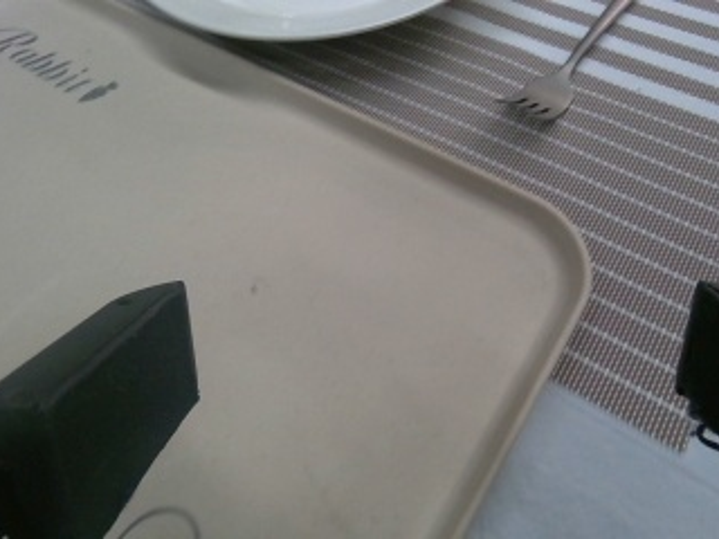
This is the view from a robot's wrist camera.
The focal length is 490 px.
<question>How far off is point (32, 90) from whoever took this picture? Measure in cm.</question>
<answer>approx. 26.3cm</answer>
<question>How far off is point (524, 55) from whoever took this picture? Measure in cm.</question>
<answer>approx. 24.3cm</answer>
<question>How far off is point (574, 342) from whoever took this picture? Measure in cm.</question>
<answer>approx. 17.2cm</answer>
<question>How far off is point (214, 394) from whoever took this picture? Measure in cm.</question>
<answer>approx. 17.5cm</answer>
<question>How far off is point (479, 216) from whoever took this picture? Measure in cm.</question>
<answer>approx. 19.6cm</answer>
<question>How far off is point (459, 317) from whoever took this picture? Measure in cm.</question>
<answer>approx. 17.8cm</answer>
